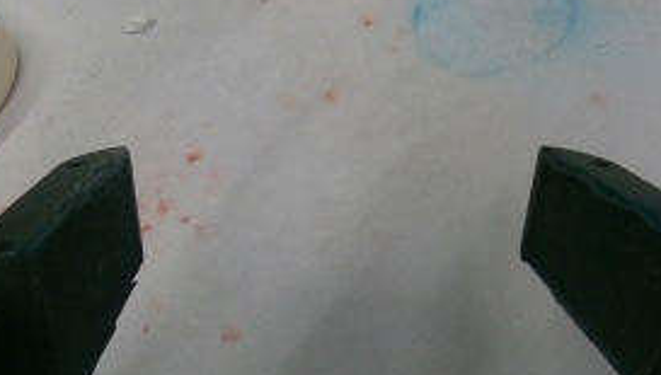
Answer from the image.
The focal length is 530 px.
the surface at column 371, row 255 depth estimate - 132mm
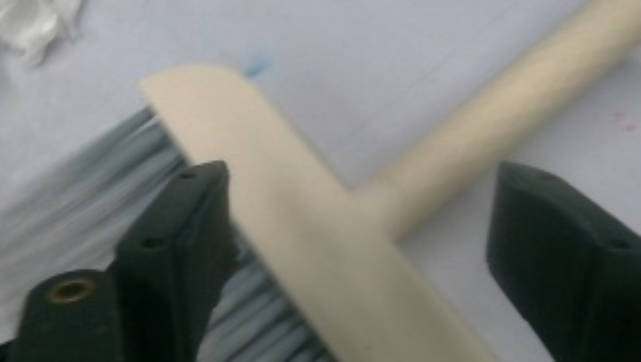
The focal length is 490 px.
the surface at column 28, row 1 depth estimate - 202mm
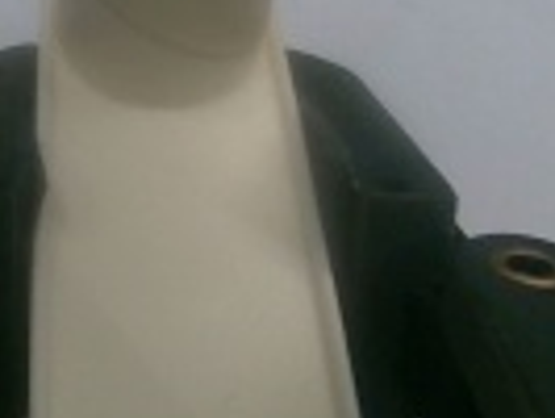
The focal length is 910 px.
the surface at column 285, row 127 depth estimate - 96mm
